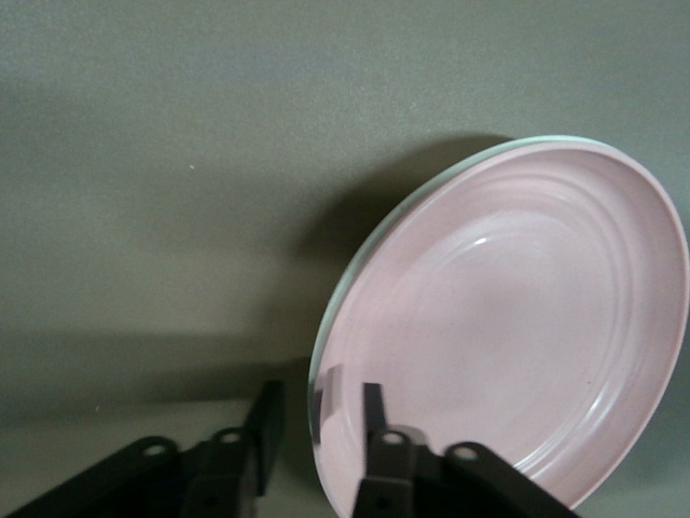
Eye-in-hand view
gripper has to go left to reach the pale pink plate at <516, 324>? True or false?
false
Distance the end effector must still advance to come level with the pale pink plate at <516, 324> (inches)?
approximately 0.9 in
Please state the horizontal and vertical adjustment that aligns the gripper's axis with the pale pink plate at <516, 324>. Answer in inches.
right: 3.3 in; up: 1.3 in
